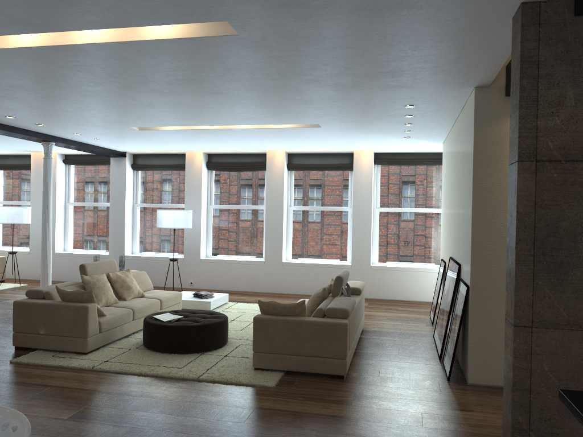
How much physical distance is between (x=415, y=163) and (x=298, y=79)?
5898 mm

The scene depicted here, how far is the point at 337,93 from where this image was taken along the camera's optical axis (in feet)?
17.9

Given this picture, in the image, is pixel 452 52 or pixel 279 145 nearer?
pixel 452 52

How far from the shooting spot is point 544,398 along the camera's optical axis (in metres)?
3.05

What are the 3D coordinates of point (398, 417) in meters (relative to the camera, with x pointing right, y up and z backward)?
(0.89, -1.66, -4.21)

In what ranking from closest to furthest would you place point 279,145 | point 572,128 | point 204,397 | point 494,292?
point 572,128, point 204,397, point 494,292, point 279,145

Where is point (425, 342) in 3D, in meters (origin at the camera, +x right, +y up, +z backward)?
(1.79, -1.66, -6.78)

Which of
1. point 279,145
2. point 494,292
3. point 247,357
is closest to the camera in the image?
point 494,292

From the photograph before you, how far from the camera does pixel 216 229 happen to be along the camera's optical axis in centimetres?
1131

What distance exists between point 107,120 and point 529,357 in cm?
642

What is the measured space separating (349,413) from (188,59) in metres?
3.33

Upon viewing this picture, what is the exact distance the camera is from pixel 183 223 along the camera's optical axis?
9937 mm

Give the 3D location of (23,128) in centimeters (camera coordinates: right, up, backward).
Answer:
(-439, 148, -826)

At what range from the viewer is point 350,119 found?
6931 millimetres

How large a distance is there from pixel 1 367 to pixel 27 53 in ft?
10.7

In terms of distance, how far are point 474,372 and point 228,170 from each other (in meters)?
7.37

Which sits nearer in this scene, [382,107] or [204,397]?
[204,397]

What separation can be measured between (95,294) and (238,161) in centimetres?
522

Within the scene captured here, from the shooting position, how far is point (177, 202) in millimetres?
11542

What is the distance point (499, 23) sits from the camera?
3.41 metres

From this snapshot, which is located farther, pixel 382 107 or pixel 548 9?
pixel 382 107

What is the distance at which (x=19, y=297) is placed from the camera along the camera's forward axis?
9514 millimetres

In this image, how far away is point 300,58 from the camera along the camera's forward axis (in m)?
4.27
